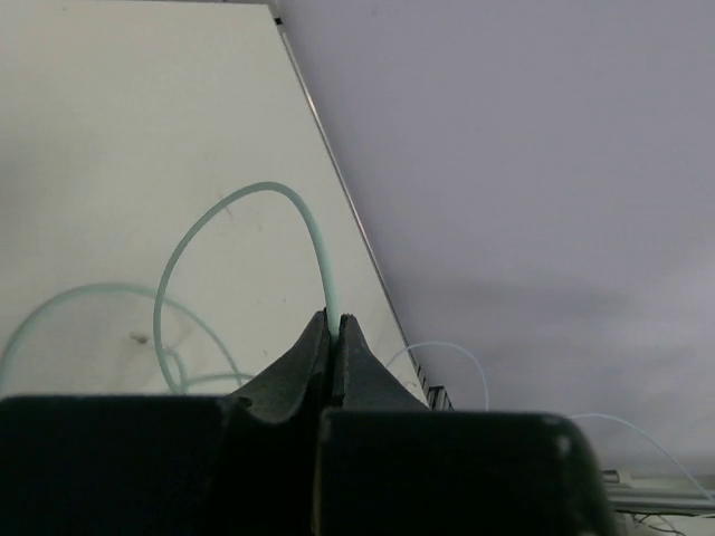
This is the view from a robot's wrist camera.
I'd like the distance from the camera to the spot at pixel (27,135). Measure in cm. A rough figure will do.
Close to 24 cm.
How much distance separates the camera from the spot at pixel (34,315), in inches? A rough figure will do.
The spot at pixel (34,315) sits about 9 in away.
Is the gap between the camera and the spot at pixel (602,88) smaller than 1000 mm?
yes
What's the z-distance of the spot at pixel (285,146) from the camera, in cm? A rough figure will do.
The spot at pixel (285,146) sits about 50 cm away.
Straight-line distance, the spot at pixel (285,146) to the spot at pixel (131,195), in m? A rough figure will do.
Estimated: 0.23 m.
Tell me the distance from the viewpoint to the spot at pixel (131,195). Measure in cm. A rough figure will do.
Maybe 30 cm.
